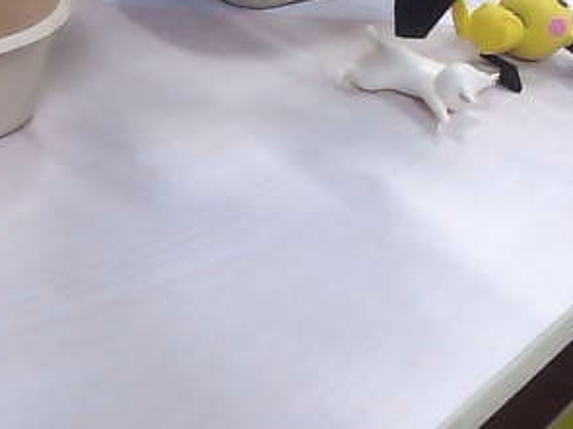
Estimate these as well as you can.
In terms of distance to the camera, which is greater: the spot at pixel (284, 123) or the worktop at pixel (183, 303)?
the spot at pixel (284, 123)
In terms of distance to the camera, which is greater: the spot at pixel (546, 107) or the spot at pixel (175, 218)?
the spot at pixel (546, 107)
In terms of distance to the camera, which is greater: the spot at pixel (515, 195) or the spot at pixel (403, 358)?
the spot at pixel (515, 195)
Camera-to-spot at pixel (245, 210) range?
about 30.4 cm
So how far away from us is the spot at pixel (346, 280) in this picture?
about 28.3 cm
